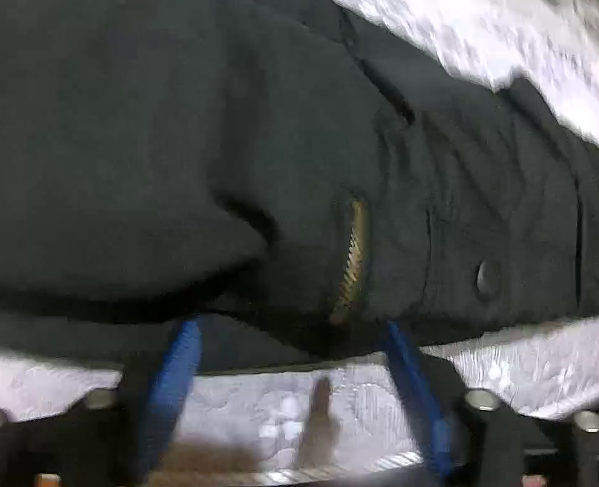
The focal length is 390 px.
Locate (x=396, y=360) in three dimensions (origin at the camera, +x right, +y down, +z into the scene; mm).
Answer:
(27, 33, 104)

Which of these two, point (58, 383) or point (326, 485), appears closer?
point (58, 383)

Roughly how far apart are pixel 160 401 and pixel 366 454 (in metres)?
0.125

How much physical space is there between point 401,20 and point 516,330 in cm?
32.5

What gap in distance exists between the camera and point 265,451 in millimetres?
149

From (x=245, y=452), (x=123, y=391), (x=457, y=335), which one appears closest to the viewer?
(x=123, y=391)

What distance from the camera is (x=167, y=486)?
5.11 inches

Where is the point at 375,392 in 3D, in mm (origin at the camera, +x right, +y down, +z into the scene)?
(36, 71, 173)

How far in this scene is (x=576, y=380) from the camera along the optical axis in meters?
0.229

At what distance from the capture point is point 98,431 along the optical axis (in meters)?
0.061

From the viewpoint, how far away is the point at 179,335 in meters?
0.099

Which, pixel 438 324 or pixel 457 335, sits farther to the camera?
pixel 457 335

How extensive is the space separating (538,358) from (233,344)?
0.656 feet

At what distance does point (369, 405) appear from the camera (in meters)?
0.170

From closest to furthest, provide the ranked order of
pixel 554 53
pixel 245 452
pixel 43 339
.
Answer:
pixel 43 339, pixel 245 452, pixel 554 53

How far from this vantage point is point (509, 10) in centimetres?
59.2

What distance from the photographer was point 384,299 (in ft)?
0.466

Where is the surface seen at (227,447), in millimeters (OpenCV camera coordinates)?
(-30, 85, 144)

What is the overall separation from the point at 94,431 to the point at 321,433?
0.396 feet

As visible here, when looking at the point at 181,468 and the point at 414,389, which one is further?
the point at 181,468

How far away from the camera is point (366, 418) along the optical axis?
168 millimetres

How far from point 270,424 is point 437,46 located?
1.261 feet

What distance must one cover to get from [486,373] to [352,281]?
123 mm
